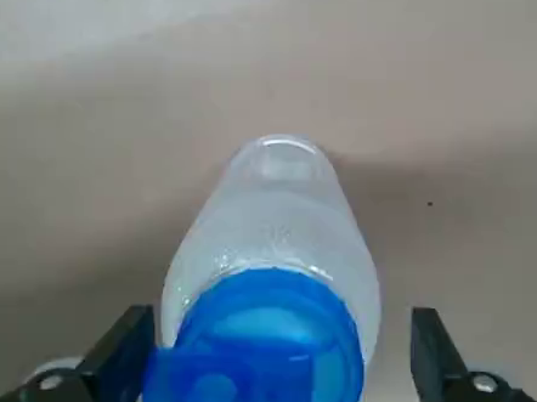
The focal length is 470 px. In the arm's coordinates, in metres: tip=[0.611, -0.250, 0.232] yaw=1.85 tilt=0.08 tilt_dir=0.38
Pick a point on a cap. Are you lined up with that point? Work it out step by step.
Cap: pixel (261, 364)
Where the gripper would land: (285, 317)
Gap right in the image ~ -0.005 m
Gap up in the image ~ 0.002 m
Image right, in the arm's axes = (cos(yaw), sin(yaw)) = (cos(1.85), sin(1.85)) = (-0.276, 0.961)
Image up, in the arm's axes = (-sin(yaw), cos(yaw)) = (-0.961, -0.276)
Move = gap right * image right + gap up * image up = -0.005 * (-0.276, 0.961) + 0.002 * (-0.961, -0.276) = (-0.001, -0.005) m
Target = tip + move = (0.611, -0.250) + (-0.001, -0.005) = (0.610, -0.255) m
Distance to move = sqrt((-0.001)**2 + (-0.005)**2) = 0.005 m
Lined up (within 0.02 m)? 0.005 < 0.02, so yes
